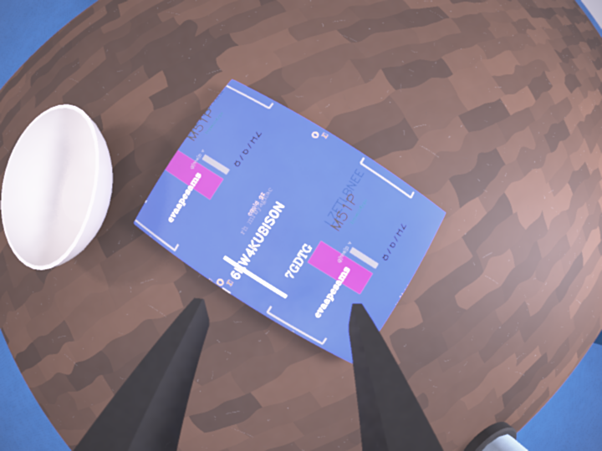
| finger alignment to pixel [170, 26] (inches; positive means right and up) | -5.6, 7.7 |
| pixel [94, 325] L/R of the gripper | left |
| gripper-frame up/down to the bowl @ [56, 188] (inches; use signs: + is up) | 1.3 |
